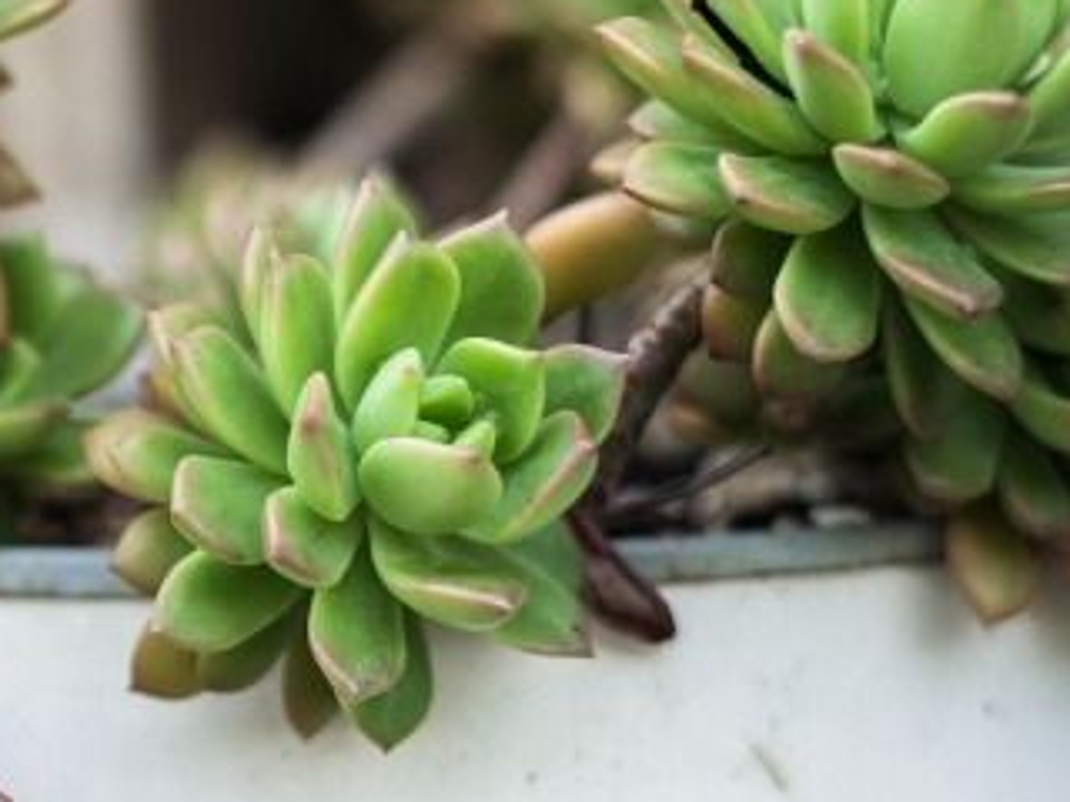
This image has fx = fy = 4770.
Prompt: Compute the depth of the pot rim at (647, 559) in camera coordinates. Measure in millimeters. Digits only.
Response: 501

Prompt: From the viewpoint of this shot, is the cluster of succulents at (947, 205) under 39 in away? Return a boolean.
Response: true

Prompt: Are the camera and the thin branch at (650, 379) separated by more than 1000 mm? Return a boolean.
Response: false

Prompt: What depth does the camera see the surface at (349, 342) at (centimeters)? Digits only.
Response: 47.9

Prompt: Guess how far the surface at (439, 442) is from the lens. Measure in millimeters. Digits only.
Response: 473

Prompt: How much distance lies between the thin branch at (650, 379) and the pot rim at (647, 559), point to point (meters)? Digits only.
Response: 0.022

